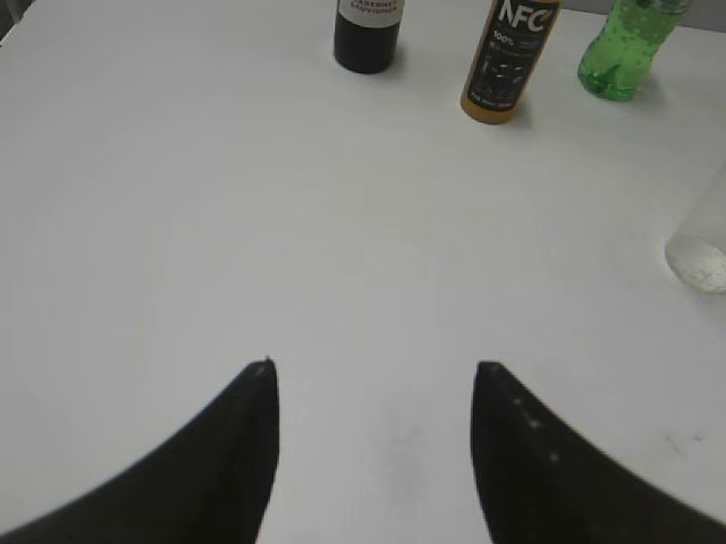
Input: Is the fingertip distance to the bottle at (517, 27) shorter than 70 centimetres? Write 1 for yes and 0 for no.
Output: 1
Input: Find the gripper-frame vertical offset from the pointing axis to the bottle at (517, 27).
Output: up: 8.6 centimetres
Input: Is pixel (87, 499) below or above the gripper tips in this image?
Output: below
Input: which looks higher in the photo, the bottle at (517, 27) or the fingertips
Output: the bottle at (517, 27)
